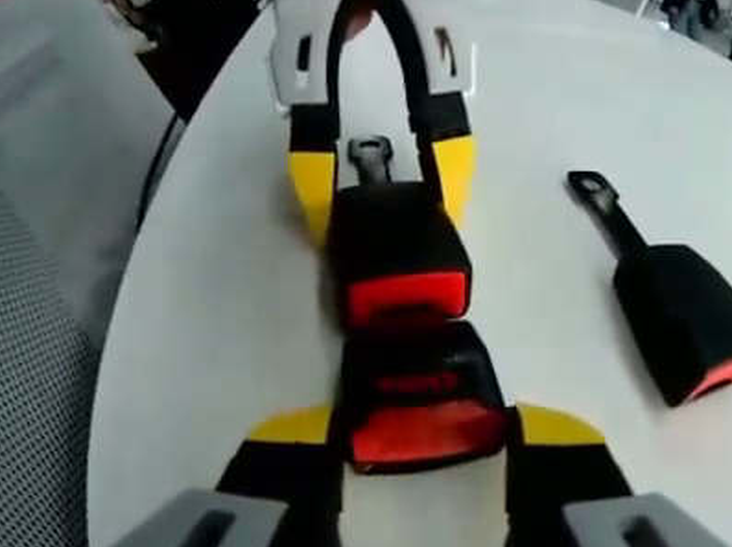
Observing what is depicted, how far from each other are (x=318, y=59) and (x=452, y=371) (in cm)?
13.6

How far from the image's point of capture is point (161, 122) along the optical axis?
287 mm

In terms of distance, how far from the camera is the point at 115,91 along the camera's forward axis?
0.783ft

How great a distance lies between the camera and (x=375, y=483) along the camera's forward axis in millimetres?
113

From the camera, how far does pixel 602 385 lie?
4.92 inches

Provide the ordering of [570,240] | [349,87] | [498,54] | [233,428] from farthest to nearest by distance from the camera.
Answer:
[498,54]
[349,87]
[570,240]
[233,428]

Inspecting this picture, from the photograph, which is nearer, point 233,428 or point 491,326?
point 233,428

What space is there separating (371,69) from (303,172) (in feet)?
0.851

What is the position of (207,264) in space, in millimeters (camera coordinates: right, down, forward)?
(-80, -3, 184)

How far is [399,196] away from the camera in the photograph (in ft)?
0.552

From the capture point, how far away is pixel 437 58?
0.155 m

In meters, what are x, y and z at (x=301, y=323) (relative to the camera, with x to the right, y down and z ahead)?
(-0.027, 0.021, 0.158)

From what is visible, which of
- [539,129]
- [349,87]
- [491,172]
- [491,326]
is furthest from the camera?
[349,87]

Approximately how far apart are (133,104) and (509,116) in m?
0.309

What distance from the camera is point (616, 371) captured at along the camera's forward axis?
12.8 cm

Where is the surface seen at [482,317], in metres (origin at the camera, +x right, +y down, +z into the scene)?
(0.047, 0.019, 0.153)

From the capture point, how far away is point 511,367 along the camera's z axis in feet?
0.448

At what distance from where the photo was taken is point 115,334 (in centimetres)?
15.7

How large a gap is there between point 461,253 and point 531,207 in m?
0.087

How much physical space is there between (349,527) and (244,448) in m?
0.047

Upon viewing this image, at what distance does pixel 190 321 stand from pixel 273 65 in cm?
11.8

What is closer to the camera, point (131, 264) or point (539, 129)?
point (131, 264)

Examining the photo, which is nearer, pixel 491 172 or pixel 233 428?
pixel 233 428
